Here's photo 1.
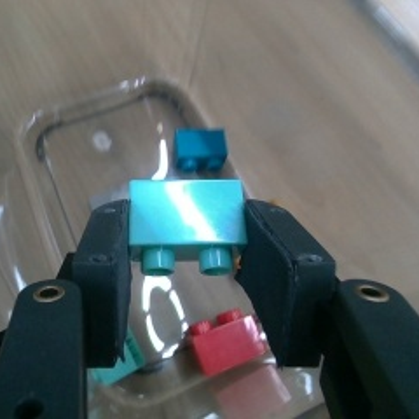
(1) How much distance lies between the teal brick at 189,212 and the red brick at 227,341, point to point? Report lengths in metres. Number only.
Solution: 0.102
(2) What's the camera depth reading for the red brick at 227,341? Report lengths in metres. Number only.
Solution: 0.177
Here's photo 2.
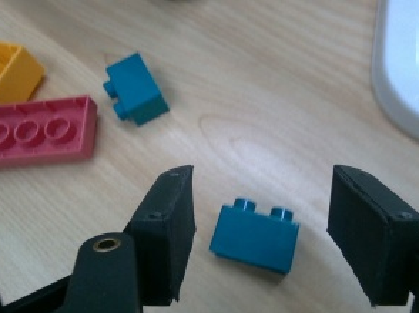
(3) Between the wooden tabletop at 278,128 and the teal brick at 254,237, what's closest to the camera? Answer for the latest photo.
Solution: teal brick
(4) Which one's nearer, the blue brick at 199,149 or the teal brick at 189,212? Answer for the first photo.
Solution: teal brick
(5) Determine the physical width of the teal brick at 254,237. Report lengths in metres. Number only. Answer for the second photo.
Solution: 0.020
